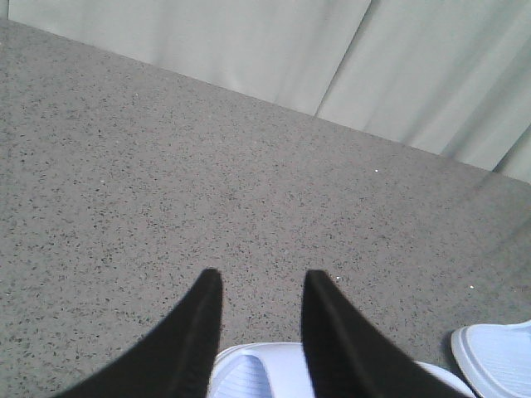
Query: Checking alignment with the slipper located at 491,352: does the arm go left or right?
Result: right
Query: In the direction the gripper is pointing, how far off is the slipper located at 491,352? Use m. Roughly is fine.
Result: 0.20 m
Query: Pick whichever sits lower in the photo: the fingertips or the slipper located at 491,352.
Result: the slipper located at 491,352
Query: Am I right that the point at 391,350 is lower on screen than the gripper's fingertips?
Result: yes
